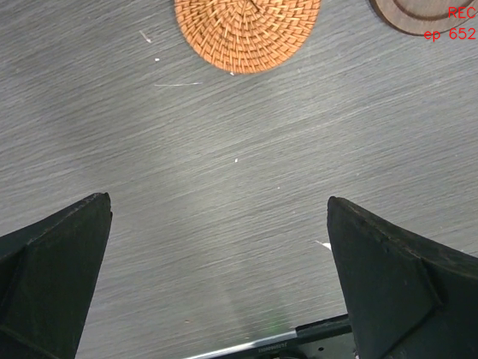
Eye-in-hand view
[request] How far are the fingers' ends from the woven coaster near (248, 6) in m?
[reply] 0.156 m
